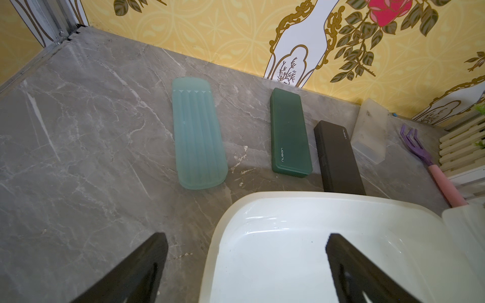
Which side should I shove the black case at x=338, y=160 from, right or left, so it slides out of the frame across the more distant side edge? Format: JSON
=> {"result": "right"}
If the wrist turned the camera away from the black case at x=338, y=160, would it be turning right or left? Format: JSON
=> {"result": "left"}
